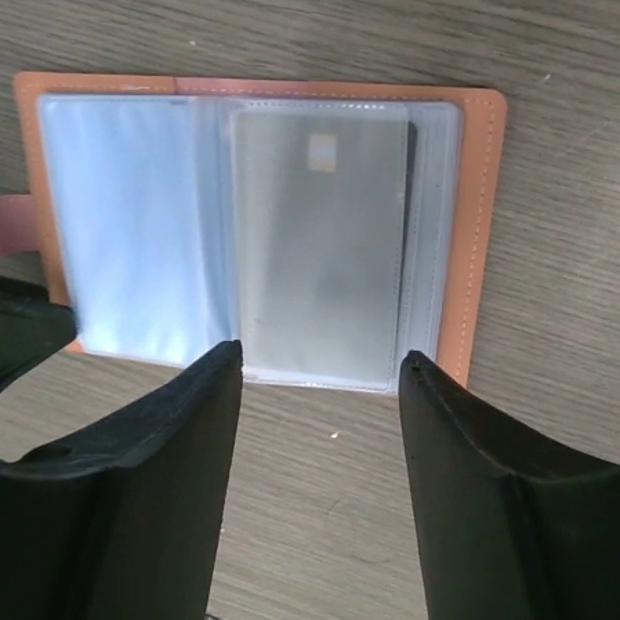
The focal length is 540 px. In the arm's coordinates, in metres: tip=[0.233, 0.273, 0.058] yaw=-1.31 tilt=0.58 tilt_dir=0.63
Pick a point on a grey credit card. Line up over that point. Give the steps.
Grey credit card: pixel (318, 174)
Spot straight below the gripper: (342, 317)
Offset right in the image ≈ -0.008 m
Offset up in the image ≈ 0.046 m
Image right, in the arm's axes = (cos(yaw), sin(yaw)) = (cos(-1.31), sin(-1.31)) = (0.258, -0.966)
Image up, in the arm's axes = (-sin(yaw), cos(yaw)) = (0.966, 0.258)
Move = offset right * image right + offset up * image up = -0.008 * (0.258, -0.966) + 0.046 * (0.966, 0.258) = (0.042, 0.020) m
New position = tip + move = (0.233, 0.273) + (0.042, 0.020) = (0.275, 0.293) m
Length of the move = sqrt(0.042^2 + 0.020^2) = 0.047 m
Already lined up (within 0.02 m)? 0.047 >= 0.02, so no
